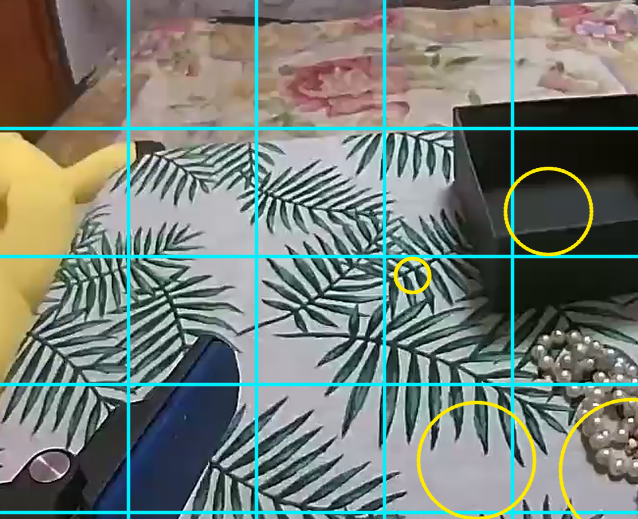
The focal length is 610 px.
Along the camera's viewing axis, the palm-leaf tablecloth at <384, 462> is 26.1 centimetres out.
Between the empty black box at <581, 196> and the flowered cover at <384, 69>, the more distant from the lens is the flowered cover.
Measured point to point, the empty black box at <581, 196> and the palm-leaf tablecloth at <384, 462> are 22.3 centimetres apart.
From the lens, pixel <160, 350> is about 32.9 centimetres away.
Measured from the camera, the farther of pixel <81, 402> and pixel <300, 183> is pixel <300, 183>.
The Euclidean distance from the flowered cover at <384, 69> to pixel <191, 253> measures 96.3 centimetres.
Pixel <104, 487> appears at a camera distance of 7.7 centimetres.
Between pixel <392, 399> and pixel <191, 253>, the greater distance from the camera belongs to pixel <191, 253>.
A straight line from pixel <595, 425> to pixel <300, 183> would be 26.3 centimetres long.
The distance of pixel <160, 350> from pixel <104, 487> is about 26.0 centimetres.
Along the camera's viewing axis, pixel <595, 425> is 23.8 centimetres out.
